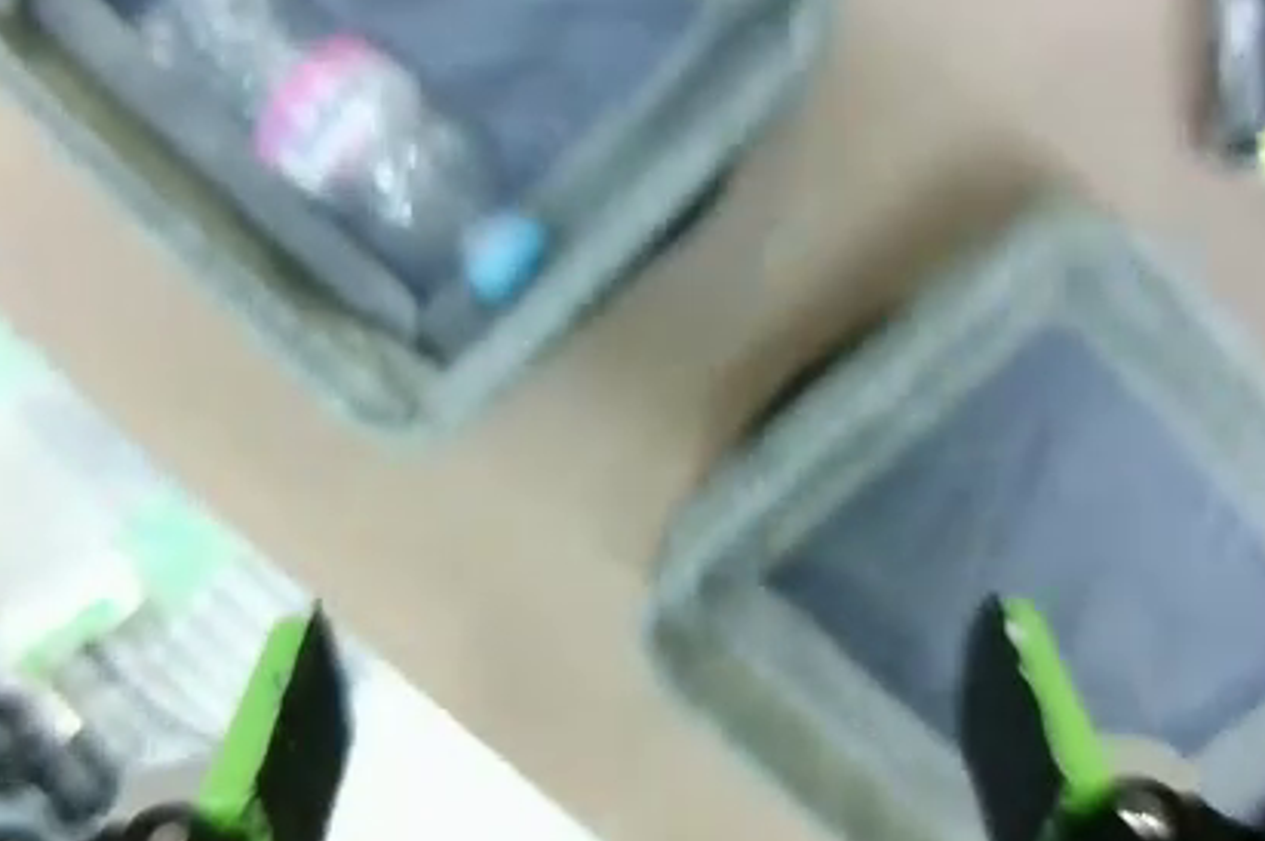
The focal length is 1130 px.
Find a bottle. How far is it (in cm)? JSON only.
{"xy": [339, 118], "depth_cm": 37.5}
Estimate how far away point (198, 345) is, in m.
0.466
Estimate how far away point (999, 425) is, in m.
0.401
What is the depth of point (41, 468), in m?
0.612
